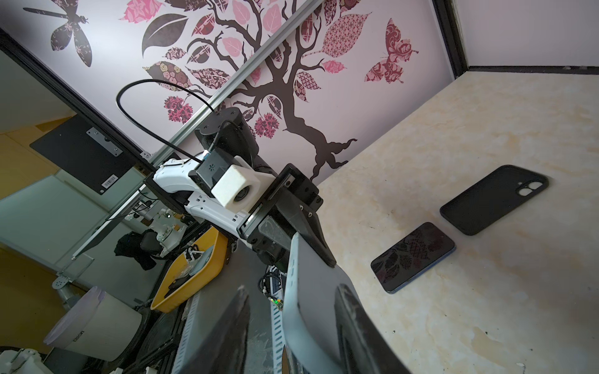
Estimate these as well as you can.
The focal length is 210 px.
Suppose a robot drags the black phone case at [491, 198] a little to the right. Relative to the image, is that away from the centre or toward the centre?
Answer: Away from the centre.
If this photo were rotated 180 degrees, which side would the blue-edged phone be on, left or right?
Answer: Left.
